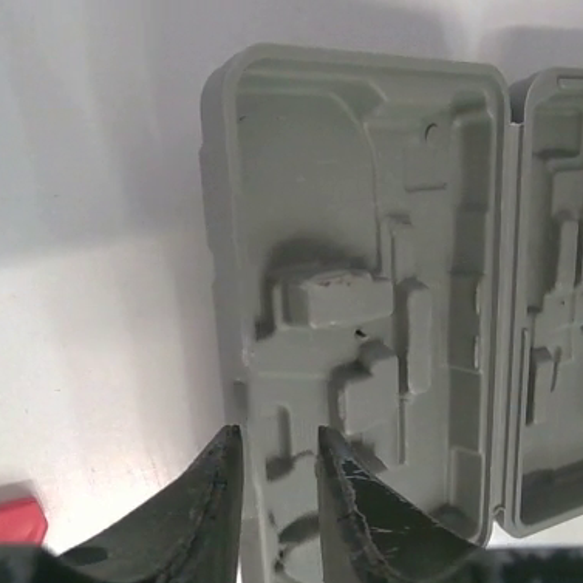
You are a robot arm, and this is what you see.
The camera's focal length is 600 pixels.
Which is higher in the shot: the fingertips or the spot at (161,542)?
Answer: the fingertips
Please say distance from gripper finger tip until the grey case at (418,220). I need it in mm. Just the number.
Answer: 123
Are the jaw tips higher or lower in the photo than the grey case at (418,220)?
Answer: lower
